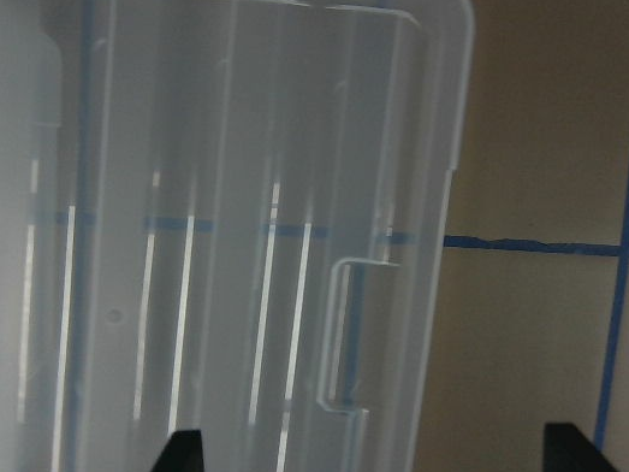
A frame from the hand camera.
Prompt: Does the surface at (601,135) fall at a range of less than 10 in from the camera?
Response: no

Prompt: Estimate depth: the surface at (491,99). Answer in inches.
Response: ~18.7 in

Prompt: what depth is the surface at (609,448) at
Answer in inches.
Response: ~20.5 in

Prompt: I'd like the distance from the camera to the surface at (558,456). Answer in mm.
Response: ~133 mm

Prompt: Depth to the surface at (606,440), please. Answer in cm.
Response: ~51.9 cm

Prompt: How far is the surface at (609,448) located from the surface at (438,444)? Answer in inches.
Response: ~6.5 in

